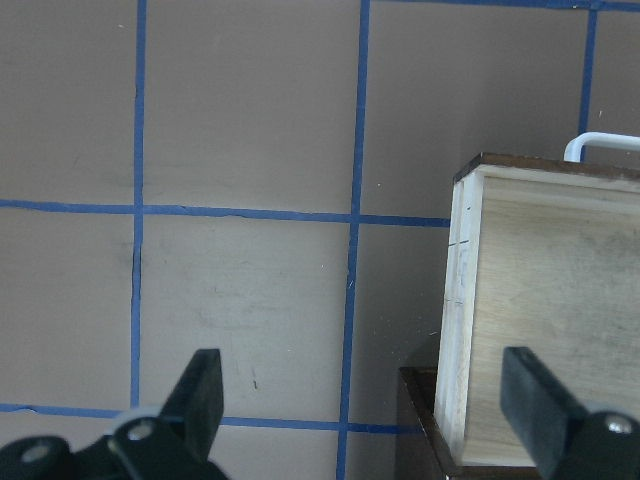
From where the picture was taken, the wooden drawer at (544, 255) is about 40.8 centimeters away.
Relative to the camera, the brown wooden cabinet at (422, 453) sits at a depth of 38.2 centimeters.
